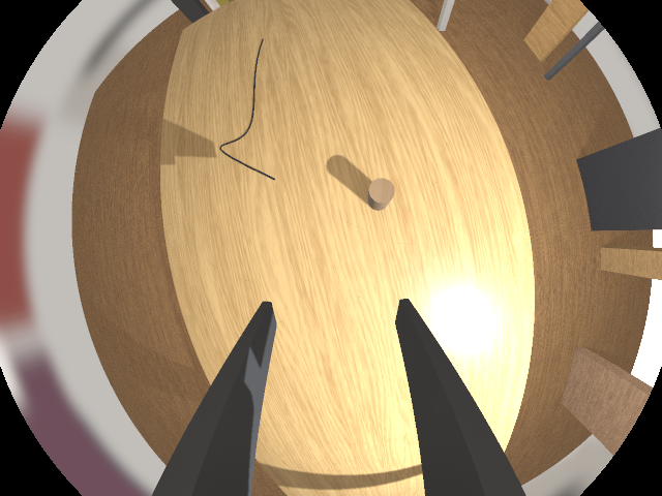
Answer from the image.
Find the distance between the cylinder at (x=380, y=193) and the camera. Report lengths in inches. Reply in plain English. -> Somewhere near 10.1 in.
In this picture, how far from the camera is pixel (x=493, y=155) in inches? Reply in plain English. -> Looks like 11.4 in.
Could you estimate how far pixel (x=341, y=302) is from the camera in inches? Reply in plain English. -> Depth: 13.4 in.
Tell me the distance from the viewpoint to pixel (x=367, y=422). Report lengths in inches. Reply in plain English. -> 13.5 in.
